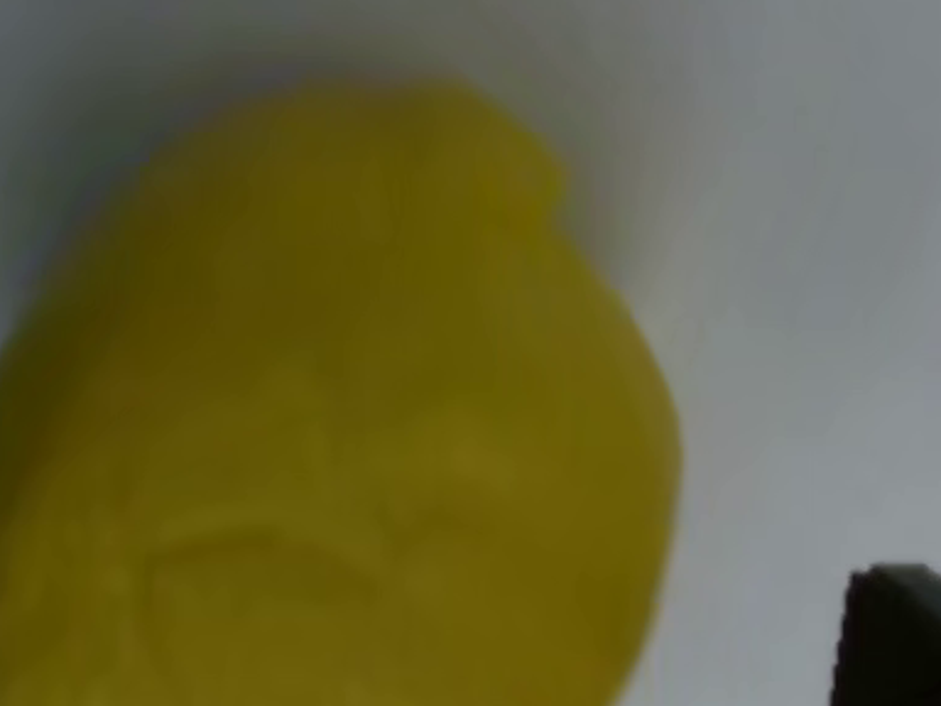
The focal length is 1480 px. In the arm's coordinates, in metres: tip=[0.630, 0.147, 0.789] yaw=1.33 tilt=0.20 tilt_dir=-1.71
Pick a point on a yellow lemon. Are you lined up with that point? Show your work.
Yellow lemon: at (297, 474)
Going straight down, the gripper lands at: (350, 621)
Error right in the image ≈ -0.005 m
Error up in the image ≈ 0.012 m
Image right, in the arm's axes = (cos(yaw), sin(yaw)) = (cos(1.33), sin(1.33)) = (0.238, 0.971)
Image up, in the arm's axes = (-sin(yaw), cos(yaw)) = (-0.971, 0.238)
Move = error right * image right + error up * image up = -0.005 * (0.238, 0.971) + 0.012 * (-0.971, 0.238) = (-0.013, -0.002) m
New position = tip + move = (0.630, 0.147) + (-0.013, -0.002) = (0.617, 0.145) m
Distance to move = sqrt((-0.013)^2 + (-0.002)^2) = 0.013 m
Lined up (within 0.02 m)? 0.013 < 0.02, so yes
